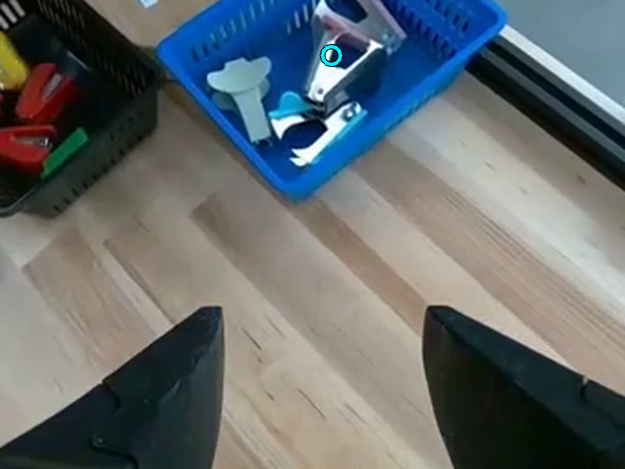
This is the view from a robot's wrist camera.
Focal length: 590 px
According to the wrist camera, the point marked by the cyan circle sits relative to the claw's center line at 2.9 cm up.
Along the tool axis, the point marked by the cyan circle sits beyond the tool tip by 26.4 cm.
